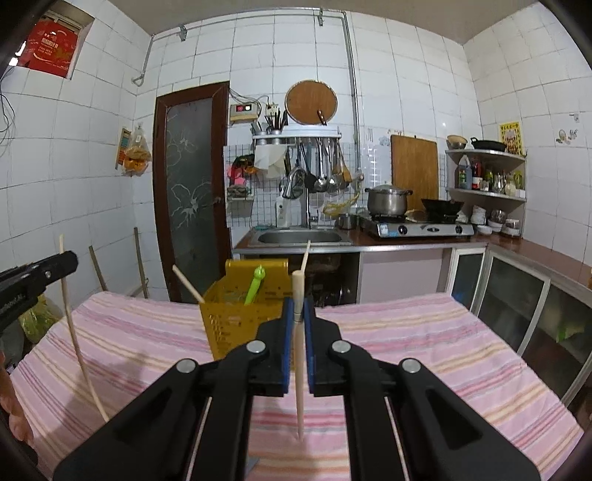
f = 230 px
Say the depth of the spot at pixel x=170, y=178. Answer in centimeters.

around 154.2 cm

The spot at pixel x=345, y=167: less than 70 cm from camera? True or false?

false

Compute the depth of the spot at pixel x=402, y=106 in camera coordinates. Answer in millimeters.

around 1421 mm

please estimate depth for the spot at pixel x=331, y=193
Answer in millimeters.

around 1534 mm

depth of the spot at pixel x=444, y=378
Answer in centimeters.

around 25.8 cm

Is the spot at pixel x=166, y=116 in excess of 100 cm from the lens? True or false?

true

